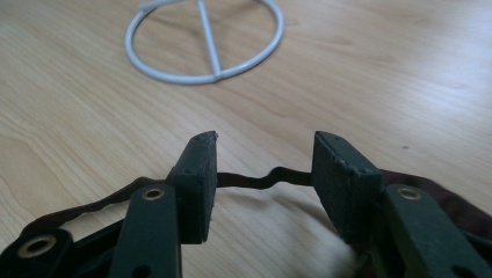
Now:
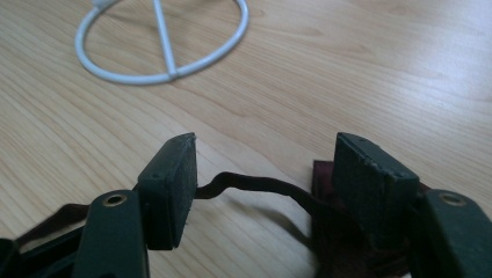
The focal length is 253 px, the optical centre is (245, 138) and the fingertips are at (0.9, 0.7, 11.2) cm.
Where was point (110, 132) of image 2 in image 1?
[163, 126]
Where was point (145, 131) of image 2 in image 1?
[195, 126]
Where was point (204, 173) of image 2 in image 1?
[253, 167]
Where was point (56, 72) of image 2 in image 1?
[108, 70]
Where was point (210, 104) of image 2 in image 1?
[252, 104]
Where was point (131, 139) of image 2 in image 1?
[183, 133]
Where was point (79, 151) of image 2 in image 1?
[136, 141]
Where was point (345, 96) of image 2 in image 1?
[375, 102]
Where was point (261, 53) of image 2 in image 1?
[297, 60]
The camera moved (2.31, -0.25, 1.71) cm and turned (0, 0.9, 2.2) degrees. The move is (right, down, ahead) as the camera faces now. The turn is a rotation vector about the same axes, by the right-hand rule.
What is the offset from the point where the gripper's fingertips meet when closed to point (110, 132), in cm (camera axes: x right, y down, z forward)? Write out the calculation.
Same point in image 1: (163, 126)
Lens distortion: small
Without the rotation = (163, 126) rotated by (0, -0.9, -2.2) degrees = (158, 129)
Parallax in x = 158 - 110 = 48 px
Pixels from centre = 158 - 245 = -87 px
Depth = (focal length * move right - pixels from centre * move ahead) / parallax = (253 * 2.31 - (-87) * 1.71) / 48 = (584.43 - (-148.77)) / 48 = 733.2 / 48 = 15.3 cm
Right of the camera = (x - centre x) * depth / focal length = (110 - 245) * 15.3 / 253 = -8.2 cm
Down from the camera = (y - centre y) * depth / focal length = (132 - 138) * 15.3 / 253 = -0.4 cm
From the fingertips = (right, down, depth) - fingertips = (-8.2, -0.4, 15.3) - (0.9, 0.7, 11.2) = (-9.1, -1.1, 4.1) cm
Would the fingertips close on that exact spot? no
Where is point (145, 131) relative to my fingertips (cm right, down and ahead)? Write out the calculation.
Same point in image 1: (195, 126)
Lens distortion: small
Without the rotation = (195, 126) rotated by (0, -0.9, -2.2) degrees = (190, 128)
Parallax in x = 190 - 145 = 45 px
Pixels from centre = 190 - 245 = -55 px
Depth = (focal length * move right - pixels from centre * move ahead) / parallax = (253 * 2.31 - (-55) * 1.71) / 45 = (584.43 - (-94.05)) / 45 = 678.48 / 45 = 15.1 cm
Right of the camera = (x - centre x) * depth / focal length = (145 - 245) * 15.1 / 253 = -6.0 cm
Down from the camera = (y - centre y) * depth / focal length = (131 - 138) * 15.1 / 253 = -0.4 cm
From the fingertips = (right, down, depth) - fingertips = (-6.0, -0.4, 15.1) - (0.9, 0.7, 11.2) = (-6.9, -1.1, 3.9) cm
Would the fingertips close on that exact spot? no
